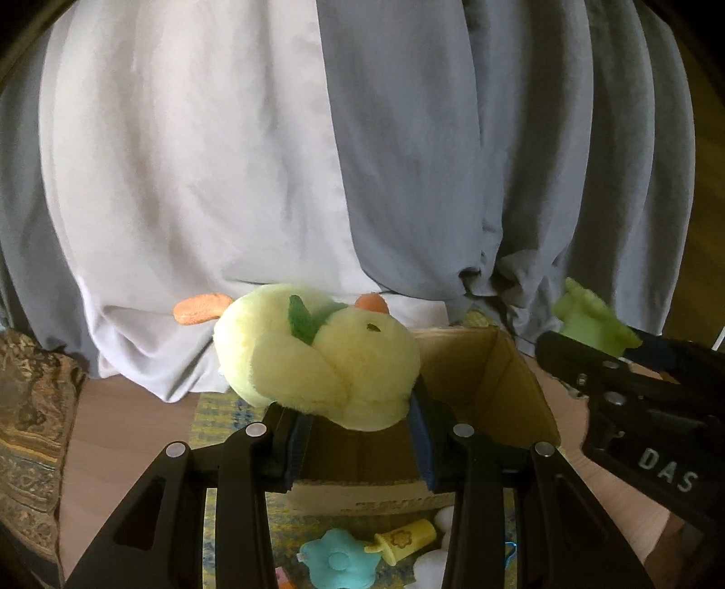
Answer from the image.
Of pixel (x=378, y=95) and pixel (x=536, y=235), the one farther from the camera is pixel (x=536, y=235).
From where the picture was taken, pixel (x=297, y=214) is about 32.7 centimeters away.
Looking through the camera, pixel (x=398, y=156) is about 29.2 centimeters away.
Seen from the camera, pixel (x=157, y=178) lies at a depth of 23.2 centimeters.
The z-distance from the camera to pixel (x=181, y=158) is 24.0 centimeters.
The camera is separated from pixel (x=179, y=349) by 34.0 centimeters.
